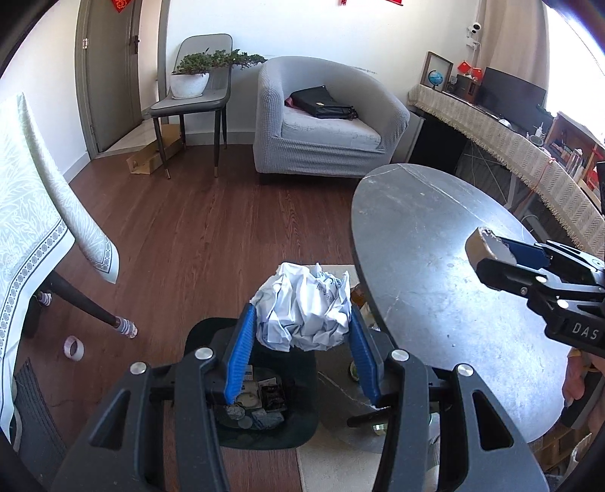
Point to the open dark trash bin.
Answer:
[302, 423]

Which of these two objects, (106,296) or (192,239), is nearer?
(106,296)

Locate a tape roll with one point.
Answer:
(73, 347)

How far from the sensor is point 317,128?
0.91 metres

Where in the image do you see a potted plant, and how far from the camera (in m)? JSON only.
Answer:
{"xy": [193, 81], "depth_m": 0.847}

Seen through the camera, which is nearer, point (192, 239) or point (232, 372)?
point (232, 372)

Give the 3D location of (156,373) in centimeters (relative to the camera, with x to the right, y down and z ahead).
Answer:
(-5.4, 4.6, 6.6)

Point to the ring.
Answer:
(486,246)

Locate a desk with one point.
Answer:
(511, 144)

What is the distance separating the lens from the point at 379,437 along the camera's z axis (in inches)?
14.58

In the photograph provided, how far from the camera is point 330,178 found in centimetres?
131.3

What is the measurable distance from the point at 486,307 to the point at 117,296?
972 mm

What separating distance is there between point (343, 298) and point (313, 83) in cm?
144.6

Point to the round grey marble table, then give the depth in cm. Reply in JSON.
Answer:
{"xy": [434, 265], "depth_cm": 20.7}

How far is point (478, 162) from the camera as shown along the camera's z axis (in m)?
1.23

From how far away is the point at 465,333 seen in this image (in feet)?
0.51

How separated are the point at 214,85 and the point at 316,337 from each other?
57.95 inches

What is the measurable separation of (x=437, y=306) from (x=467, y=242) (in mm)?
64

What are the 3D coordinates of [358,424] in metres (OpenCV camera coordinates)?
(0.115, 0.341, 0.353)

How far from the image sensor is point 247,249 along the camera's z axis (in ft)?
2.84

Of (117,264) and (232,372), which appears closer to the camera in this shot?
(232,372)

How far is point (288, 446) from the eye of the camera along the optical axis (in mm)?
253

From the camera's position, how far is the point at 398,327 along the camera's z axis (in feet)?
0.51
